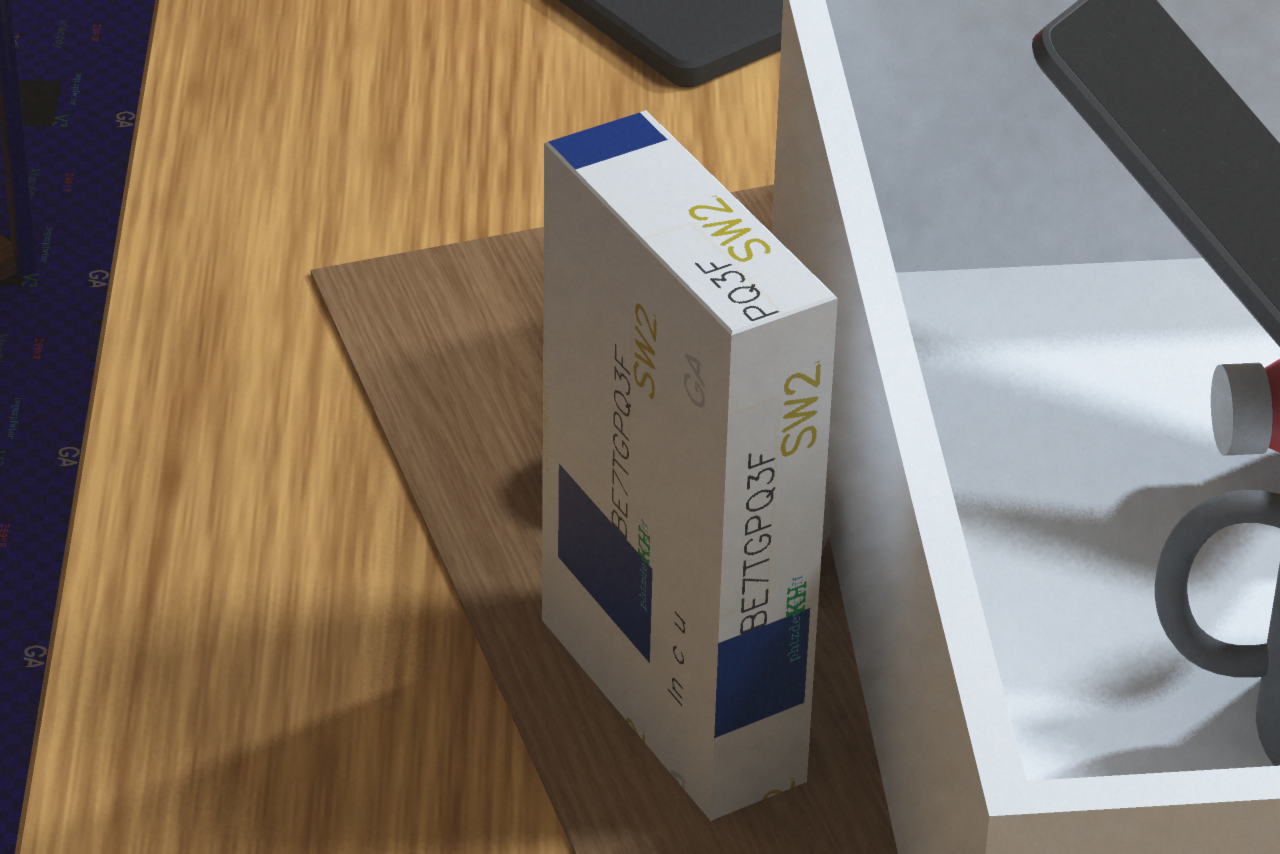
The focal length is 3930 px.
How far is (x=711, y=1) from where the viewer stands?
4.968 ft

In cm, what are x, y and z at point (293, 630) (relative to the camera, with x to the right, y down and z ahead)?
(-11.0, 6.5, 124.8)

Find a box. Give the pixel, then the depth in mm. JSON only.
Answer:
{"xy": [683, 458], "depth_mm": 1116}

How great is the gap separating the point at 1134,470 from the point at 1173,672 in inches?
3.90

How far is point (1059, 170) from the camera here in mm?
1371

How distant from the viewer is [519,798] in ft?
3.907

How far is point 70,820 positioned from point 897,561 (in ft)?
0.856

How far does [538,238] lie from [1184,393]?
0.239 metres

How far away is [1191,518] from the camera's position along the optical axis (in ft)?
3.822

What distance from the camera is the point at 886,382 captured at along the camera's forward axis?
115.5 cm

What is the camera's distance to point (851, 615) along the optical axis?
1243mm

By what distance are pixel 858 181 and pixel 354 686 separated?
0.224m

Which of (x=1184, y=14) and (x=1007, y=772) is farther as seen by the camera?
(x=1184, y=14)

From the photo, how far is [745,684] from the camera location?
115.2 cm

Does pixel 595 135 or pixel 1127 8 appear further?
pixel 1127 8

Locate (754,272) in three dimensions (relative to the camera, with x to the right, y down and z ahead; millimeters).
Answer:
(32, -43, 1085)

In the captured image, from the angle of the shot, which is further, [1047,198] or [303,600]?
[1047,198]

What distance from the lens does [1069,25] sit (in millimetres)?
1233
